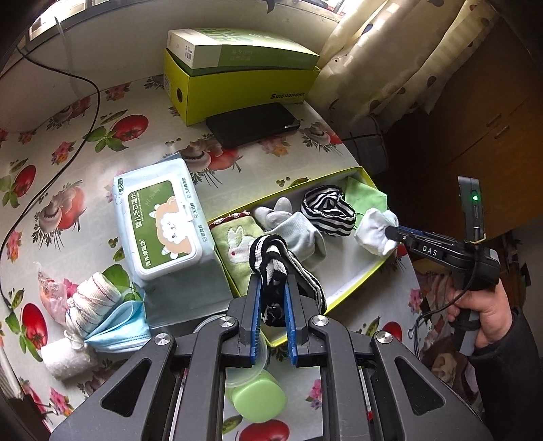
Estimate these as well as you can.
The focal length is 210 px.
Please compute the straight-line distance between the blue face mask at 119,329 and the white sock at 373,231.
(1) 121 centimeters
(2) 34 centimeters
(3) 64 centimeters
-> (2)
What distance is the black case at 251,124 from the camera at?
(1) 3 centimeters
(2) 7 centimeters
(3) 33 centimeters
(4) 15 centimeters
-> (3)
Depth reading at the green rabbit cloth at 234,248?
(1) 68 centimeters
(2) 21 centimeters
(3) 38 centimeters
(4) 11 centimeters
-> (2)
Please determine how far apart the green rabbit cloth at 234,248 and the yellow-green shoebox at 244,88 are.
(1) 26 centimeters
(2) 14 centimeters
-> (1)
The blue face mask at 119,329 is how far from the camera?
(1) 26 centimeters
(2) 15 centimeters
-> (2)
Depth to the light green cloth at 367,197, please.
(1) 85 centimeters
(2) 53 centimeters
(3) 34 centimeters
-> (3)
